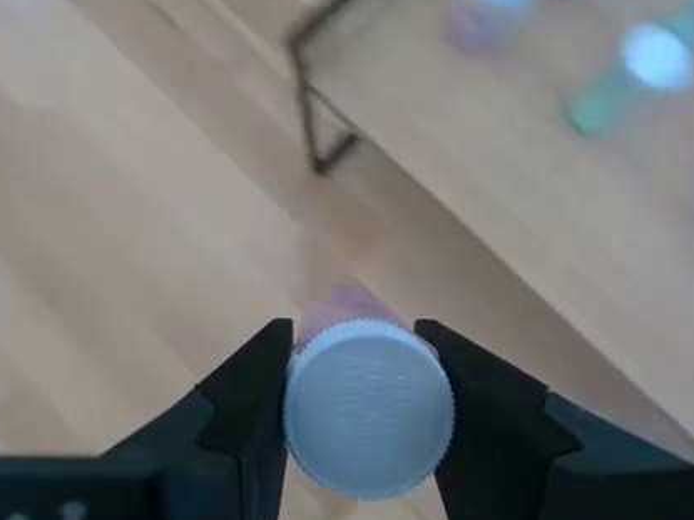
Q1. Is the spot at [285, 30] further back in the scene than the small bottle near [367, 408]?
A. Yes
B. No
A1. A. Yes

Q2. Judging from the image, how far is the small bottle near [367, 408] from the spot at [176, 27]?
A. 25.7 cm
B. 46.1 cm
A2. B. 46.1 cm

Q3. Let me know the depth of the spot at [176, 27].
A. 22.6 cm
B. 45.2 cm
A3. B. 45.2 cm

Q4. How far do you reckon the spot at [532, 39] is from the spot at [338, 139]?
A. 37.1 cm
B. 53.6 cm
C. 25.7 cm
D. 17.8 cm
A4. D. 17.8 cm

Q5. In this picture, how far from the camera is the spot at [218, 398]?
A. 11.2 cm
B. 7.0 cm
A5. B. 7.0 cm

